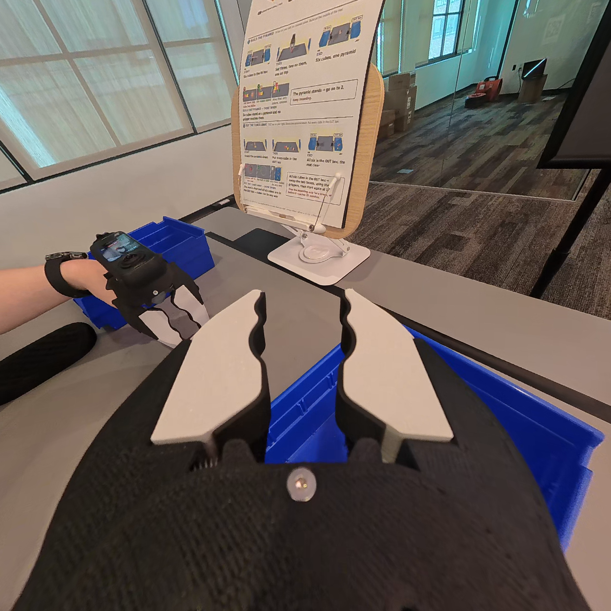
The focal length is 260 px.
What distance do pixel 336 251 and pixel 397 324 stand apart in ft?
1.77

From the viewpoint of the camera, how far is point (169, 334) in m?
0.36

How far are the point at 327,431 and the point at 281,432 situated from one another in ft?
0.24

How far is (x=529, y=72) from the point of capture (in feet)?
14.05

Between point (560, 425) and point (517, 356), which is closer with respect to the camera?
point (560, 425)

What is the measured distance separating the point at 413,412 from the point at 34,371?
0.67 metres

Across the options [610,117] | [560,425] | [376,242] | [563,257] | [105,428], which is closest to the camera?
[105,428]

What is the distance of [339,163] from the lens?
39.4 centimetres

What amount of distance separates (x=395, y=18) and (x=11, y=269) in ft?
21.19

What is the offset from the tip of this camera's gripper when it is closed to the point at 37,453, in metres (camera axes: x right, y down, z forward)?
(-0.386, 0.221, 0.225)

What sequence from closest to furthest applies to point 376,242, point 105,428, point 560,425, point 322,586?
point 322,586 < point 105,428 < point 560,425 < point 376,242

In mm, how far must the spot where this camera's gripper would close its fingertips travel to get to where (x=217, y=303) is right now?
459

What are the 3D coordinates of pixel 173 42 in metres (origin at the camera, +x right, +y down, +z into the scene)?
(-1.234, -2.470, 2.405)

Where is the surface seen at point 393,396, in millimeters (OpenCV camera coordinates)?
(25, 26, 72)

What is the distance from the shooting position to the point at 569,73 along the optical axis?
417.1cm

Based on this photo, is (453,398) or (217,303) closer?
(453,398)

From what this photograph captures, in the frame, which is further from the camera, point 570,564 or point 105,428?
point 570,564

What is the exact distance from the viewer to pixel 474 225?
193.7 cm

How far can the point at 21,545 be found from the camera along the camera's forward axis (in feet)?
0.96

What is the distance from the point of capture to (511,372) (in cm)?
34.6

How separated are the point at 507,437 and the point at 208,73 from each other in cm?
376.3

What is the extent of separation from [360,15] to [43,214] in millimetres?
2961

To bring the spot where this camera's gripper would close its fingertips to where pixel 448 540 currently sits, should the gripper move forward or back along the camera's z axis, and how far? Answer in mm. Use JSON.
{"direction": "back", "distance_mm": 102}

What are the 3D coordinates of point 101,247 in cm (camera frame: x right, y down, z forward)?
(-23.3, -6.6, 29.3)

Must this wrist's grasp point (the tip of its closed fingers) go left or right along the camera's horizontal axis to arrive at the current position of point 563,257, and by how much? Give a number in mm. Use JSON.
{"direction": "right", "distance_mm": 680}

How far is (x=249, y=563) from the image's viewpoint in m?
0.04

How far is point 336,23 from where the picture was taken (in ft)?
1.15
